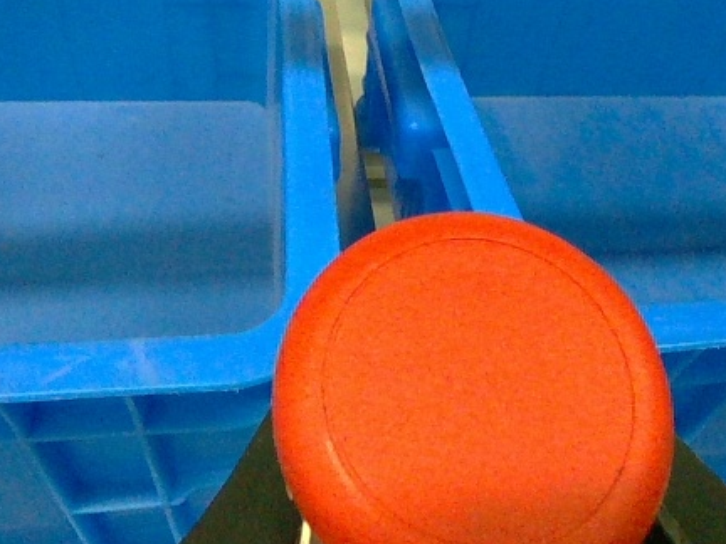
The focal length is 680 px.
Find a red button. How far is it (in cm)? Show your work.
Location: (473, 397)
Edges: (273, 394), (669, 394)
Apparent size = 669 - 273 = 396 px
Physical size ≈ 3.7 cm
Distance = focal length * physical size / apparent size = 680 * 3.7 / 396 = 6.4 cm
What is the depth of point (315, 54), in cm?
26.5
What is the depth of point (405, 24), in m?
0.287
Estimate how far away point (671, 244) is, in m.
0.444
